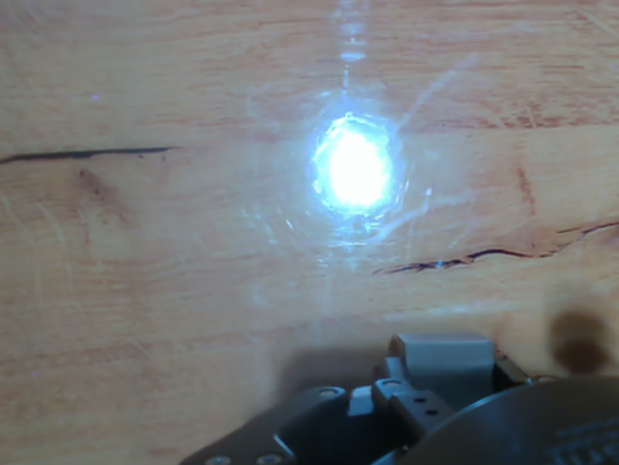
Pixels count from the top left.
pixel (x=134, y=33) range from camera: 25.8cm.
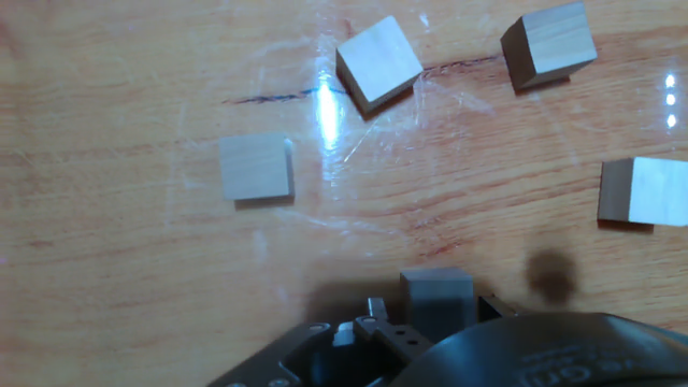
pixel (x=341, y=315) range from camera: 25.1cm.
